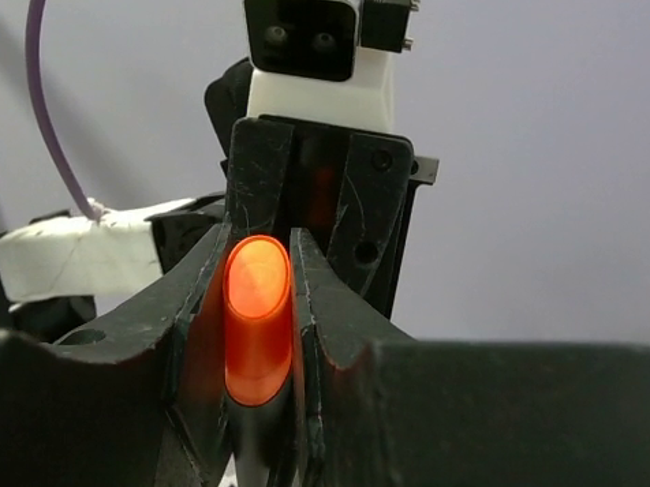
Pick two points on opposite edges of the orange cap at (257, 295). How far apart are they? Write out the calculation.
Actual span ≈ 3.7 cm
Opposite edges: (256, 236), (259, 404)
Apparent span = sqrt((259 - 256)^2 + (404 - 236)^2) = 168 px
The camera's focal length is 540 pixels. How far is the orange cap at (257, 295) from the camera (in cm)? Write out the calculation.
Depth = focal length * actual span / apparent span = 540 * 3.7 / 168 = 11.9 cm
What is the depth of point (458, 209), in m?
0.706
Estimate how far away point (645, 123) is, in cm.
69.1
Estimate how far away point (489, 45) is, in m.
0.680
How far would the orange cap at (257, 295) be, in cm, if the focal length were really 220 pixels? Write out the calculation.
Depth = focal length * actual span / apparent span = 220 * 3.7 / 168 = 4.8 cm
